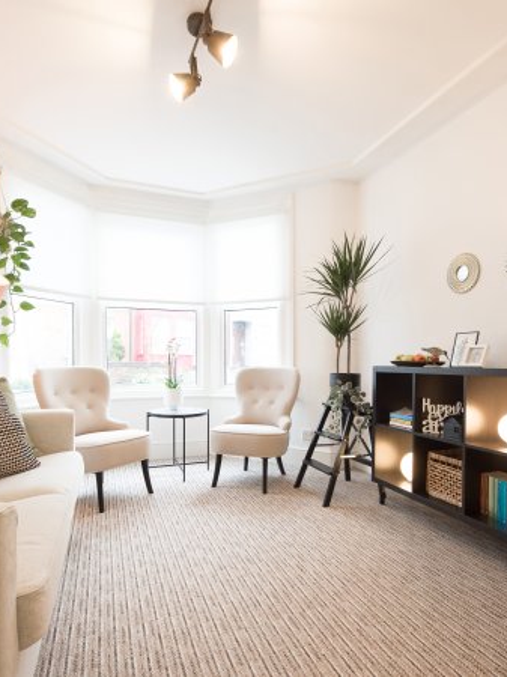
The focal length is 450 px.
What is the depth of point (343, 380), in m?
3.62
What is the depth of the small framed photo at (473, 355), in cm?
272.1
